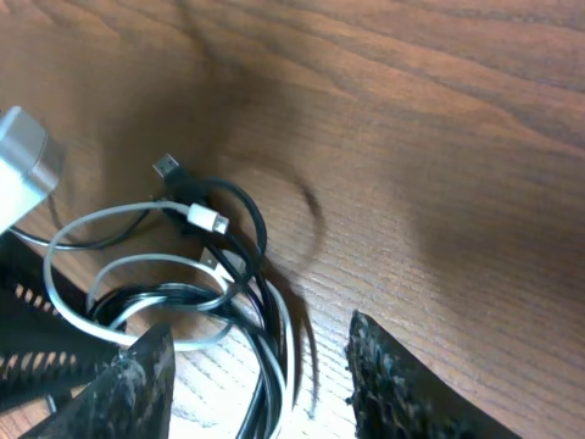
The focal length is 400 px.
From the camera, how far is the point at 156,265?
229mm

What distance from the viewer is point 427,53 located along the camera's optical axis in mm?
196

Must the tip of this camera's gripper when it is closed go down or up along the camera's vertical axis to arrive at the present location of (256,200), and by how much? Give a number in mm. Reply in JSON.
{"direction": "up", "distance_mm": 45}

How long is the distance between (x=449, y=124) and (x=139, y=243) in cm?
18.2

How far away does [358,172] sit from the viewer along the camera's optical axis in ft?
0.647

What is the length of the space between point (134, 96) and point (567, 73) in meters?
0.239

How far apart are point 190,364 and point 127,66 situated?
20.6 cm

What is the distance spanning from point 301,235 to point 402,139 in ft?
0.219

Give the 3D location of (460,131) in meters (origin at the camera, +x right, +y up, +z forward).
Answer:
(0.074, 0.040, 0.185)

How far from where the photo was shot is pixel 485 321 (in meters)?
0.168

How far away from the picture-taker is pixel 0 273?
151 mm

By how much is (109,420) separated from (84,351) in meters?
0.123

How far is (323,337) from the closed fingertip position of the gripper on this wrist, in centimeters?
10.0

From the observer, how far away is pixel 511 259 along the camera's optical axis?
16.9cm

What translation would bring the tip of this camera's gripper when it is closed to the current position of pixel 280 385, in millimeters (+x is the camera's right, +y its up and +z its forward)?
(4, -43, 90)

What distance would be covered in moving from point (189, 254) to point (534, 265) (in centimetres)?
16.4

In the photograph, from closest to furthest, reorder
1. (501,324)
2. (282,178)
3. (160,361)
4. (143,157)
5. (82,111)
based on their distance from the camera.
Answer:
(160,361)
(501,324)
(282,178)
(143,157)
(82,111)

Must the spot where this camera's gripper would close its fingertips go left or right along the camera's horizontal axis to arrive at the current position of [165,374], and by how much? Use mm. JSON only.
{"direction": "left", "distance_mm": 21}

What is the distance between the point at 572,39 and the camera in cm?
17.7

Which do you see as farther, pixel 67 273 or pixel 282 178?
pixel 67 273

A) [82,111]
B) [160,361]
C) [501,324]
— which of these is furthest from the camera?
[82,111]

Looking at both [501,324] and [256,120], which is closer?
[501,324]

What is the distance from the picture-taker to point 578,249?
6.39 inches

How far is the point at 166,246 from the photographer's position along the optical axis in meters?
0.229

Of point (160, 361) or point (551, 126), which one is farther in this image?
point (551, 126)

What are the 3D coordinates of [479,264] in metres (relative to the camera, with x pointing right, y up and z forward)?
(0.077, -0.018, 0.173)

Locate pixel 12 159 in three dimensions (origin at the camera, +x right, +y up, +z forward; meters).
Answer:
(-0.088, 0.019, 0.115)
